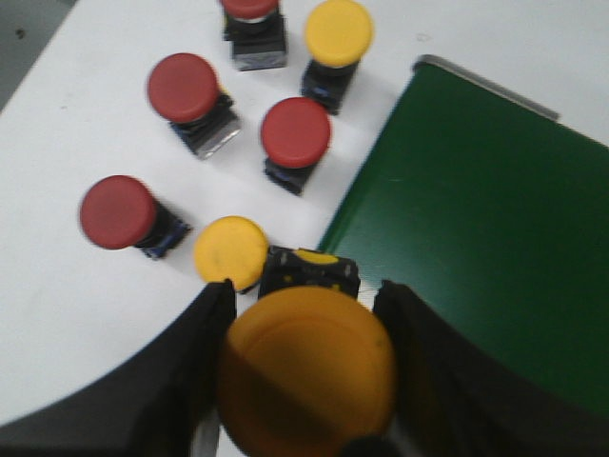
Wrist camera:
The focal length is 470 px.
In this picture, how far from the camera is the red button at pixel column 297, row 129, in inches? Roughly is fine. 10 in
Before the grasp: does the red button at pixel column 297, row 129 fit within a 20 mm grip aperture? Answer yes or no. no
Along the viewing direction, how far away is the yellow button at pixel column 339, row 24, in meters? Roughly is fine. 0.25 m
